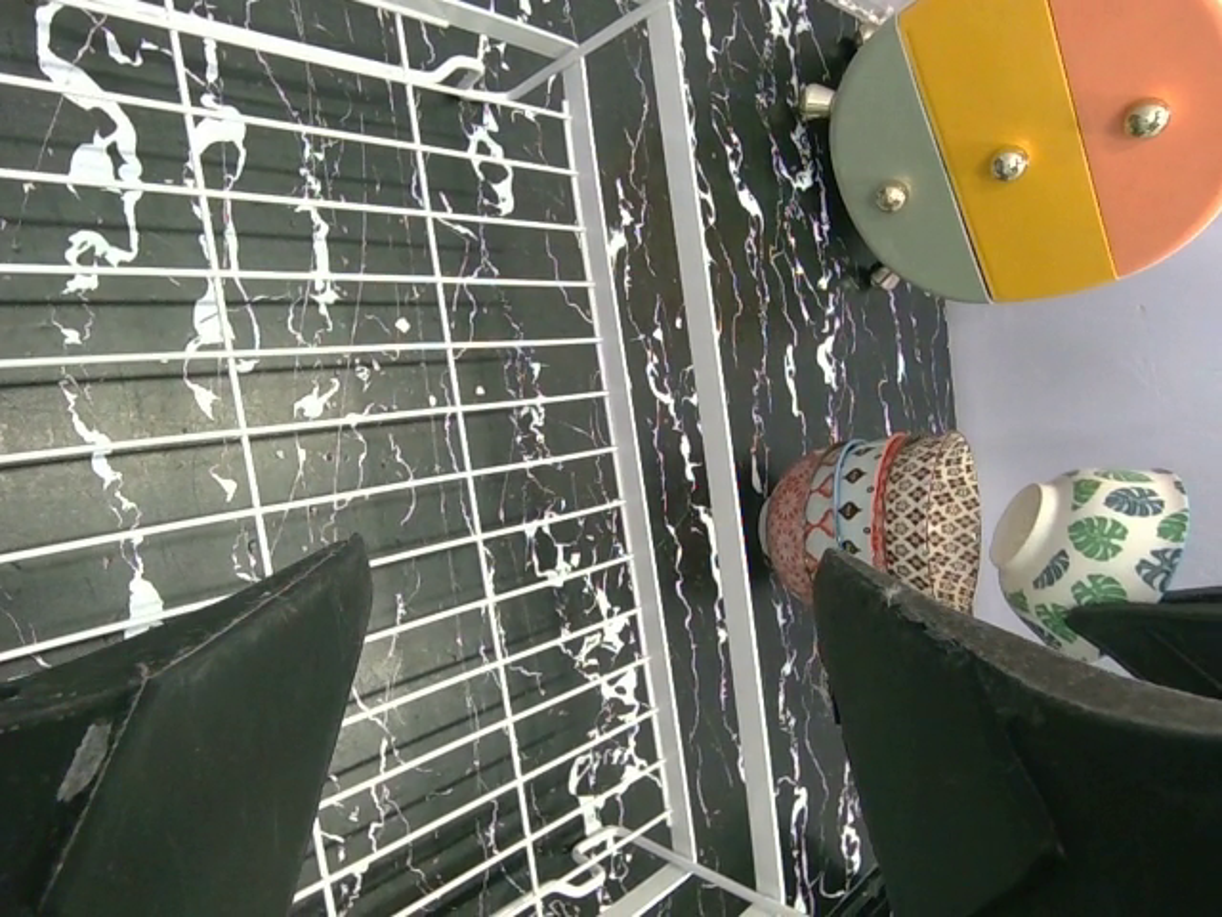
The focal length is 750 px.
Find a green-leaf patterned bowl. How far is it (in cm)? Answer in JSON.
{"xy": [1096, 535], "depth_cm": 38.2}
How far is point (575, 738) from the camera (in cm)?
39.5
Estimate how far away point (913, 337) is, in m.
0.68
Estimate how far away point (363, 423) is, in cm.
32.0
